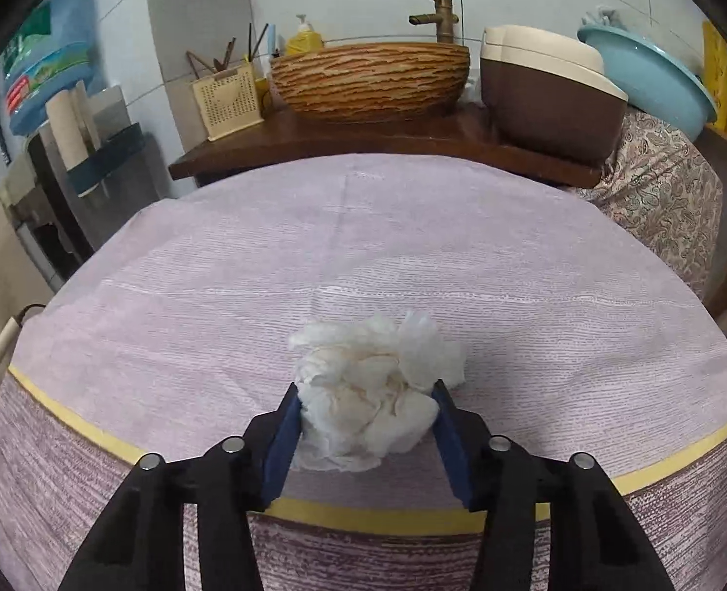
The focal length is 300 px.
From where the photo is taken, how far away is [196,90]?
1.476 ft

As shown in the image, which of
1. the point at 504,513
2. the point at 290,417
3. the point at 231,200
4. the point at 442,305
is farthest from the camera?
the point at 231,200

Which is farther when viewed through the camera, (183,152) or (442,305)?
(183,152)

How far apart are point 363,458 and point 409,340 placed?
4.8 cm

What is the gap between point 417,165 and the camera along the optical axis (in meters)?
0.271

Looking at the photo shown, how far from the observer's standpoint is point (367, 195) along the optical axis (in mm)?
238

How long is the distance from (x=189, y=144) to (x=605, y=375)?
30.40 inches

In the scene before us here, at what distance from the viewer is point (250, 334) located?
0.156m

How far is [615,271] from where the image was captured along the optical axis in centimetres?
16.7

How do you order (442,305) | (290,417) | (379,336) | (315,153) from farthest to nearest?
(315,153) → (442,305) → (379,336) → (290,417)

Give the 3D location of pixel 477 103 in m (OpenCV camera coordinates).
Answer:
(0.245, -0.421, 0.518)

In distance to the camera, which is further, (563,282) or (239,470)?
(563,282)

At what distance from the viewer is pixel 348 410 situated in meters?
0.097

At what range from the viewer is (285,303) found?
0.169 m

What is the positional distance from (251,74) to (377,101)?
1.111 feet

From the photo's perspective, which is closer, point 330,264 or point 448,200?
point 330,264

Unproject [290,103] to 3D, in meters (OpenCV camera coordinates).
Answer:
(-0.131, -0.349, 0.449)

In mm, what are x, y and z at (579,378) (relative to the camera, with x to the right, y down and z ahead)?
(112, 41, 121)

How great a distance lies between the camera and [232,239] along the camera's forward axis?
0.707 ft

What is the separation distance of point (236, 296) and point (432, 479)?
149 mm

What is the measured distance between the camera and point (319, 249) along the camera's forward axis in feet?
0.651

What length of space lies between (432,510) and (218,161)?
579mm

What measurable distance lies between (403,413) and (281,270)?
0.126 metres
